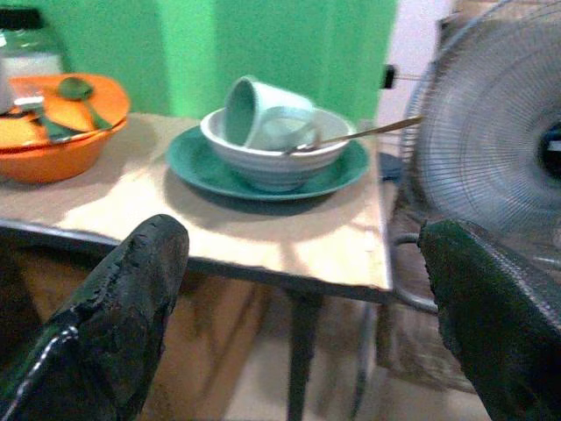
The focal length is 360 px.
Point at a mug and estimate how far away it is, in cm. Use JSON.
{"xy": [267, 117], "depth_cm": 32.3}
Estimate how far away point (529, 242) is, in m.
0.54
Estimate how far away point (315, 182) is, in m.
0.37
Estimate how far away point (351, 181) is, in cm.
35.4
